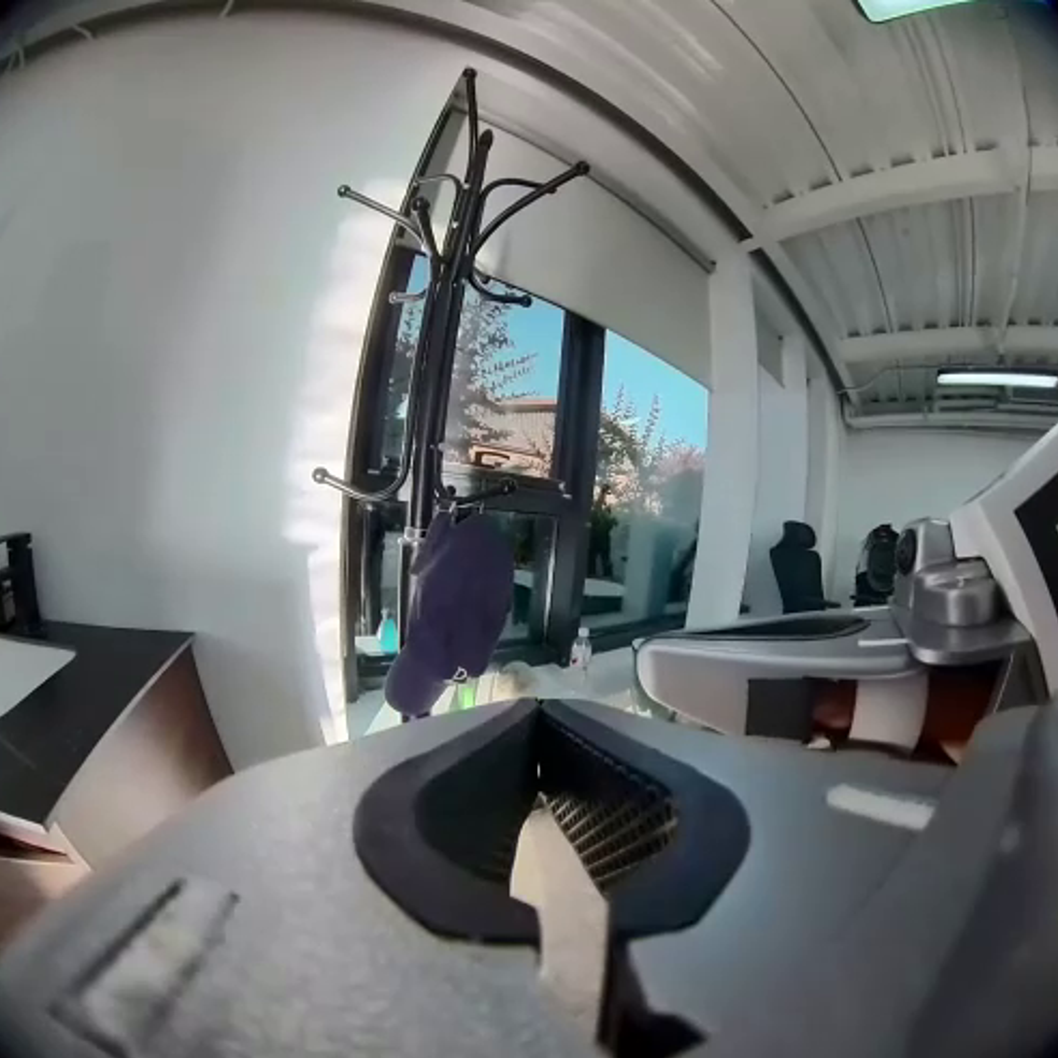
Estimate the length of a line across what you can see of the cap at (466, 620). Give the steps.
Physical span ≈ 10.4 cm
Endpoints: (409, 607), (501, 629)
Apparent span = √((501 - 409)² + (629 - 607)²) = 95 px
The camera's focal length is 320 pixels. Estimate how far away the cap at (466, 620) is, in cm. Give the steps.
Depth = focal length × physical span / apparent span = 320 × 10.4 / 95 = 35.0 cm
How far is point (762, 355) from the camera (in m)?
1.70
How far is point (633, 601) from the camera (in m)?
1.55
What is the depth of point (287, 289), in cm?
43.4
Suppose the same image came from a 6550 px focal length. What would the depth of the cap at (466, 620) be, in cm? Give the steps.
Depth = focal length × physical span / apparent span = 6550 × 10.4 / 95 = 717.1 cm
